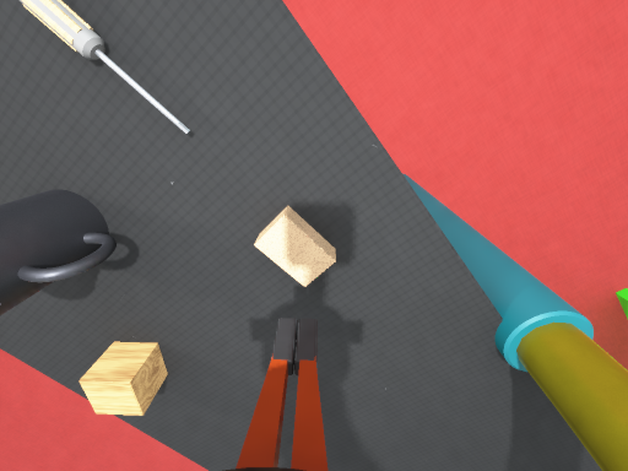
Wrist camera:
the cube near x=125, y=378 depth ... 291 mm
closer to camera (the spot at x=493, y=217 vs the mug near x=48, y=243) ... the mug near x=48, y=243
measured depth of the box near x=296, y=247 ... 244 mm
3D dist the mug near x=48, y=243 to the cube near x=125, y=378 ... 166 mm
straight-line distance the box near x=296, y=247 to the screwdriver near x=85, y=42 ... 212 mm
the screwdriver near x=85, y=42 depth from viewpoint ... 190 mm
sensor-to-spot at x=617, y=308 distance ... 1065 mm
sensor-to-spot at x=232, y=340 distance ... 331 mm
